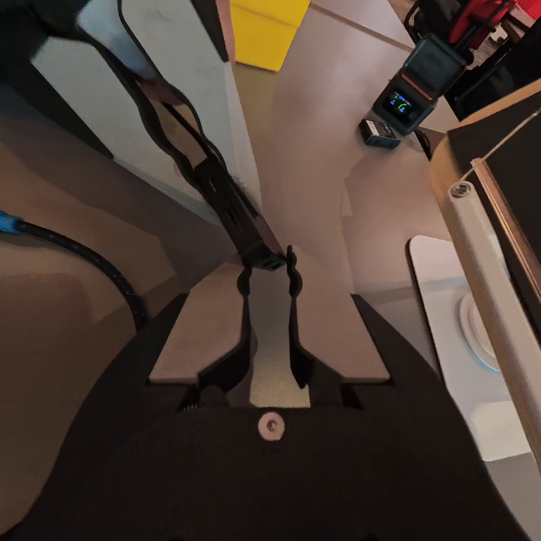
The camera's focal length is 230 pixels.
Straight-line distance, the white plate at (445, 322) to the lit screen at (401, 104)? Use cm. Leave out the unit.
31.8
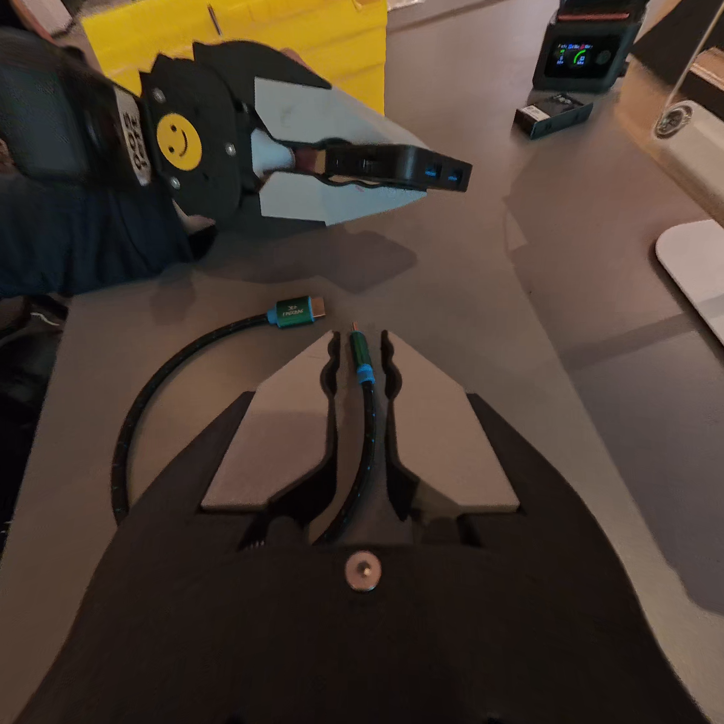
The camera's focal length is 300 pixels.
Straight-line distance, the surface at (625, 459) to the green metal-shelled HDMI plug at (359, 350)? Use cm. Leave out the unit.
15.1
